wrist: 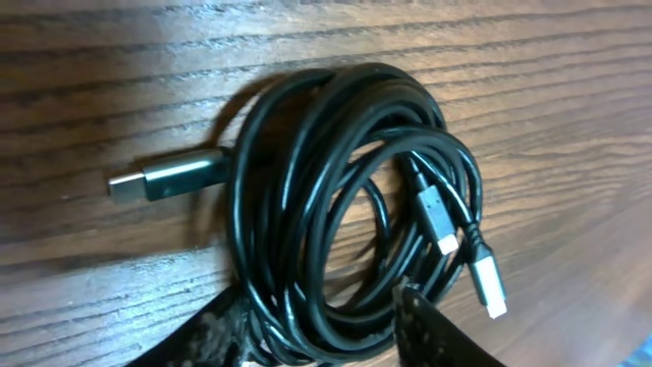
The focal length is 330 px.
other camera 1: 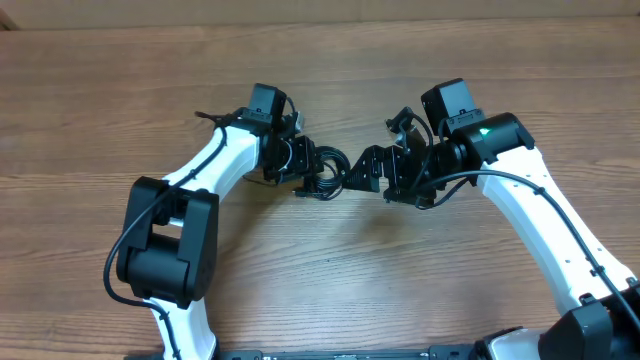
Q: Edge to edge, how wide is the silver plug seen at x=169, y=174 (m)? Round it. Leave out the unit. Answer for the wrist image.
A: 0.01
